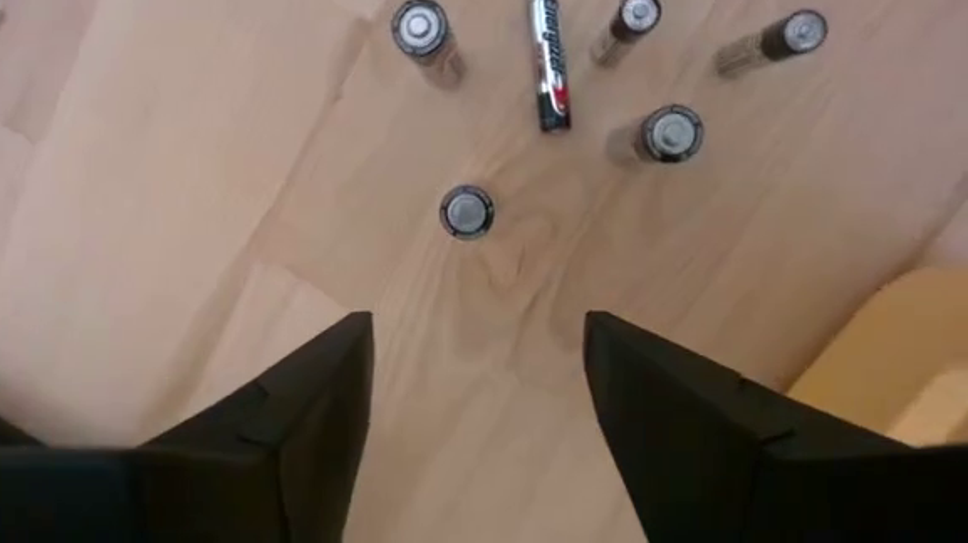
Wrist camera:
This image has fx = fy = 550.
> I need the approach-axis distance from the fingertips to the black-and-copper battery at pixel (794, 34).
roughly 4 centimetres
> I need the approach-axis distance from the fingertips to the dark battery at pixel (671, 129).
roughly 3 centimetres
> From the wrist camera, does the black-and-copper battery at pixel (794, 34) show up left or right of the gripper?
right
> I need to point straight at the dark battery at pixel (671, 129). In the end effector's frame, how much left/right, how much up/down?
right: 5 centimetres and up: 4 centimetres
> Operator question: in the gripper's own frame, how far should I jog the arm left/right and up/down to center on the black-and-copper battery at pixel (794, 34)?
right: 7 centimetres and up: 6 centimetres
